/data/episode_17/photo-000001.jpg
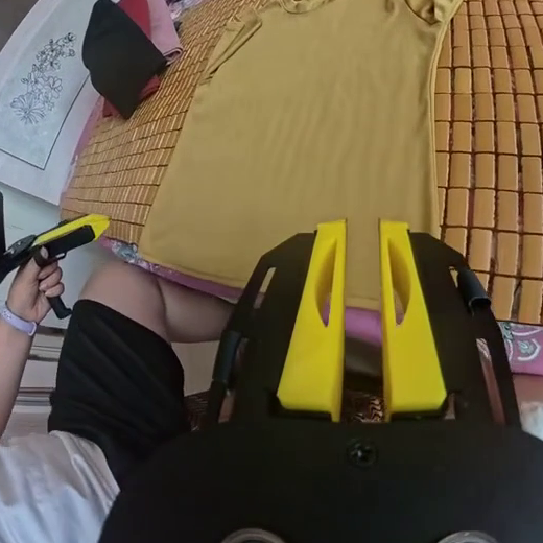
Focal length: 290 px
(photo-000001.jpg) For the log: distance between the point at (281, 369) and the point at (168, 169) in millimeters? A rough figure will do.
476mm.
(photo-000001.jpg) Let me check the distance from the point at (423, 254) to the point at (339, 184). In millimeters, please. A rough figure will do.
204mm.
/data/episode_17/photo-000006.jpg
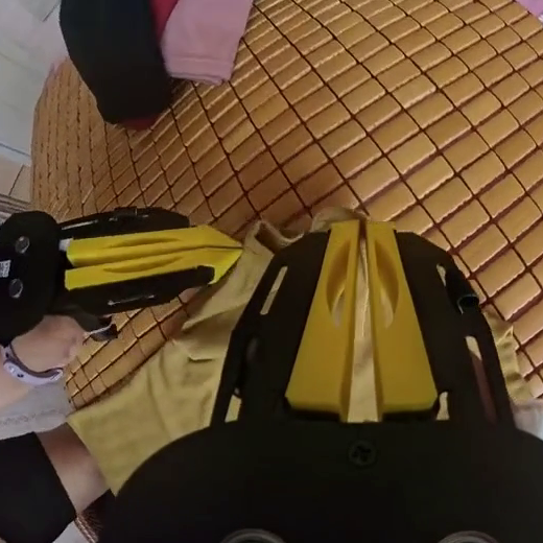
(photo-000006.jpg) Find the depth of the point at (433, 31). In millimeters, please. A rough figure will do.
166mm.
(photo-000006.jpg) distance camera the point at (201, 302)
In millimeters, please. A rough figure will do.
251mm.
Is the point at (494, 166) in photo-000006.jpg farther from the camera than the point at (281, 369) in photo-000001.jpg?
Yes.
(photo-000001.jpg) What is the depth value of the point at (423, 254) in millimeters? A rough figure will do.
87mm.
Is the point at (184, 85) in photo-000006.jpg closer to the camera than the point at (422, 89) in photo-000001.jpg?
No.
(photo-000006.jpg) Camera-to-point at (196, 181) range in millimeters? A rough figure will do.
259mm.
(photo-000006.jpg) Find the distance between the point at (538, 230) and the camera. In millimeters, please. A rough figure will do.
138mm.
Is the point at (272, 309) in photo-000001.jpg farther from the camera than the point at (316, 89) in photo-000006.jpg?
No.
